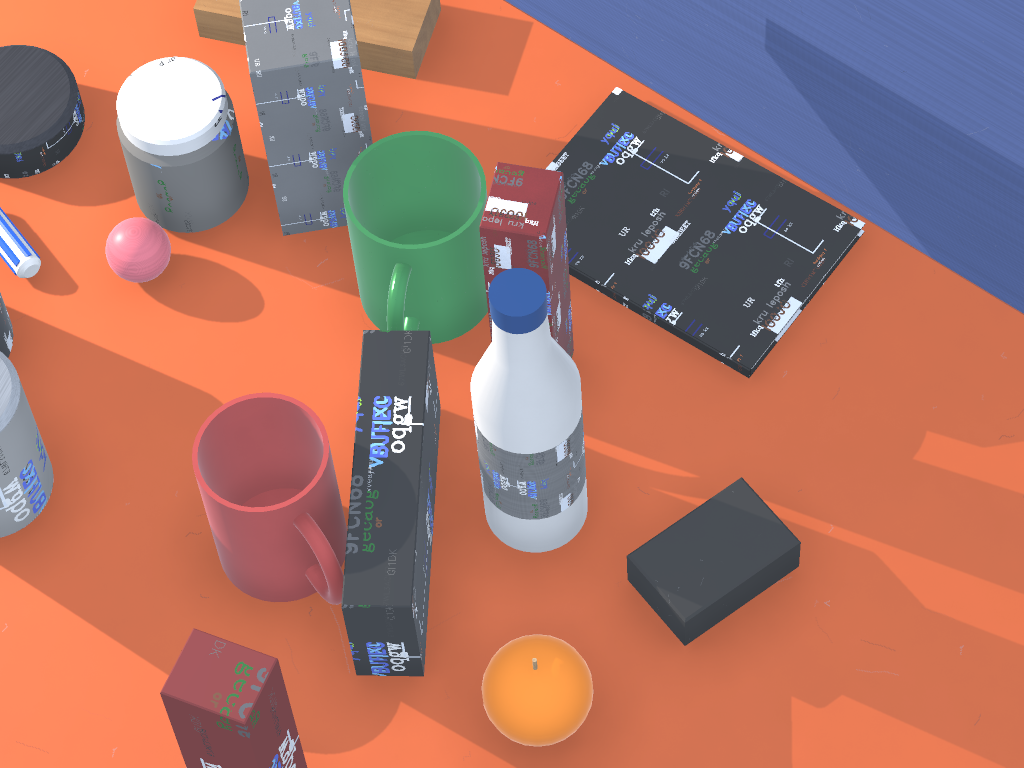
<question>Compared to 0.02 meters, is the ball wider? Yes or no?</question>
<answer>Yes.</answer>
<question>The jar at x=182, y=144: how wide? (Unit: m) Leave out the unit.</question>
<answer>0.07</answer>
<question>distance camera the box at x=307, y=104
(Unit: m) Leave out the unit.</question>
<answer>1.70</answer>
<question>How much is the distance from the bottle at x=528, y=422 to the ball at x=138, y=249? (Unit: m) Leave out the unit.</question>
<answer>0.33</answer>
